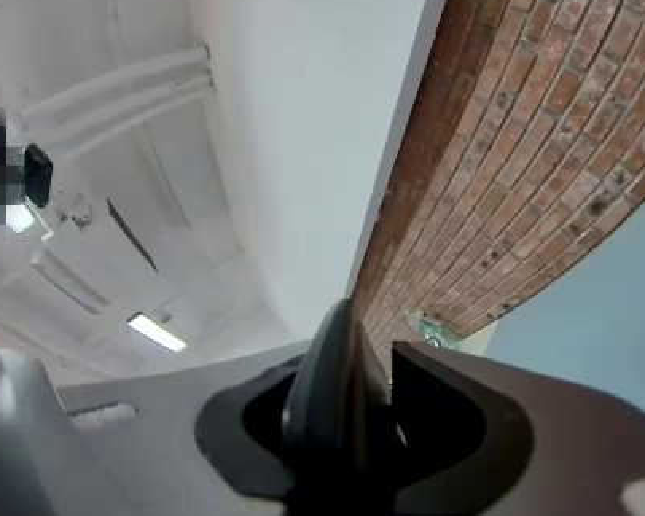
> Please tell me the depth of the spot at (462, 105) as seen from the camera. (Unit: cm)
48.7 centimeters
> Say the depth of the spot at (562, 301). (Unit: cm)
45.8 centimeters
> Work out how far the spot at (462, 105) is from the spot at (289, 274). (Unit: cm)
183.4 centimeters
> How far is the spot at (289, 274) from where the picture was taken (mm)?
2116 millimeters
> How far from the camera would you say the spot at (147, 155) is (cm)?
161.7 centimeters
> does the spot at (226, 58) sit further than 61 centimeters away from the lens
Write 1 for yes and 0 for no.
1
